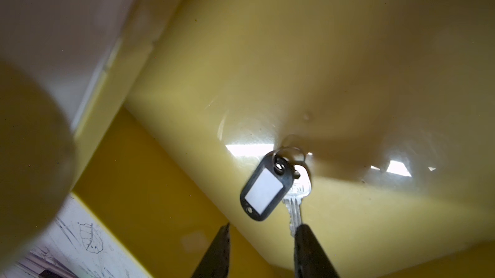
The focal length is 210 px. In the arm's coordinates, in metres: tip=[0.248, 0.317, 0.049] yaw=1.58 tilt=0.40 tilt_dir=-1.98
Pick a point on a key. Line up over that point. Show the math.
Key: at (299, 191)
Where the gripper would land: (285, 194)
Error right in the picture ≈ 0.007 m
Error up in the picture ≈ 0.000 m
Picture right, in the arm's axes = (cos(yaw), sin(yaw)) = (cos(1.58), sin(1.58)) = (-0.009, 1.000)
Picture up, in the arm's axes = (-sin(yaw), cos(yaw)) = (-1.000, -0.009)
Move = error right * picture right + error up * picture up = 0.007 * (-0.009, 1.000) + 0.000 * (-1.000, -0.009) = (0.000, 0.007) m
Goal = tip + move = (0.248, 0.317) + (0.000, 0.007) = (0.248, 0.324) m
Distance to move = sqrt(0.000^2 + 0.007^2) = 0.007 m
Already lined up (within 0.02 m)? 0.007 < 0.02, so yes
